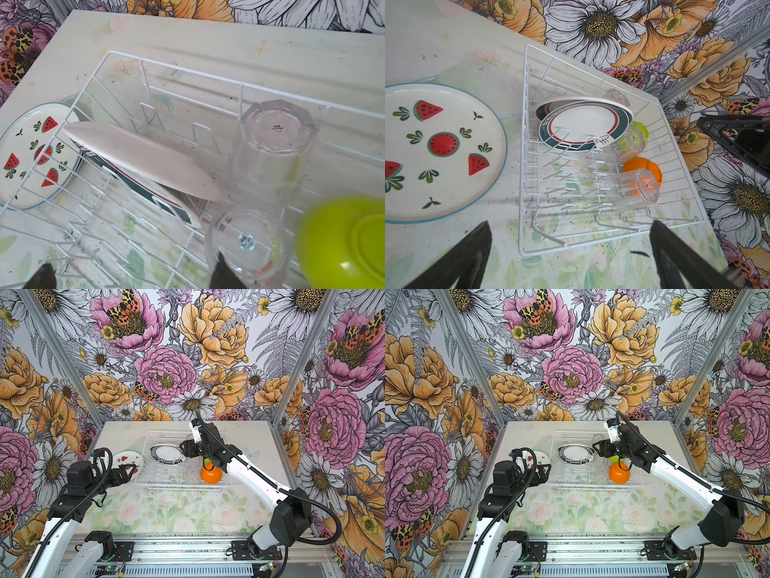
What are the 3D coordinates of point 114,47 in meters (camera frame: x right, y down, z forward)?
(-0.182, -0.207, 0.524)

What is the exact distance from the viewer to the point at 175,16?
557mm

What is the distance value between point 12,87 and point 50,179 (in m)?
0.386

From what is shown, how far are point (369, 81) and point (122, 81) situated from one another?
386 mm

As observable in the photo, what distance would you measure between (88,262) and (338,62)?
462 mm

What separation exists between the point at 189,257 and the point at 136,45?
40.3cm

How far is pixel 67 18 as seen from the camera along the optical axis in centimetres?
60.9

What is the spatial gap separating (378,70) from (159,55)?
33.4 centimetres

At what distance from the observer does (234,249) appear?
0.224m

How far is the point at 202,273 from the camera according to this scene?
31.8 centimetres

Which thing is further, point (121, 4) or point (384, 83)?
point (121, 4)

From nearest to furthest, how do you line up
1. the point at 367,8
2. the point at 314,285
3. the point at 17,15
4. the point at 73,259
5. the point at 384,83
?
the point at 314,285
the point at 73,259
the point at 384,83
the point at 367,8
the point at 17,15

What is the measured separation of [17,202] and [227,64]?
432mm

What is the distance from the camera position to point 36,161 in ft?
1.207

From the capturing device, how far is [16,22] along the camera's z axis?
0.539 m

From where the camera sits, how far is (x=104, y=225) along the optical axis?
0.356 metres

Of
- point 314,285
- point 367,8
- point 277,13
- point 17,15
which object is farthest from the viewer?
point 17,15

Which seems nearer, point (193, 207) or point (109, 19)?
point (193, 207)

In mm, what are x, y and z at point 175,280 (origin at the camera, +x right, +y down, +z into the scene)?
(-25, 162, 317)

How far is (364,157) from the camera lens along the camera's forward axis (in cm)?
35.9

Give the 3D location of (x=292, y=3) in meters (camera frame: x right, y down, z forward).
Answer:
(0.156, -0.219, 0.452)

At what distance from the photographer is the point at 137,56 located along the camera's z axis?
498mm

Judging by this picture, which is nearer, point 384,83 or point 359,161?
point 359,161
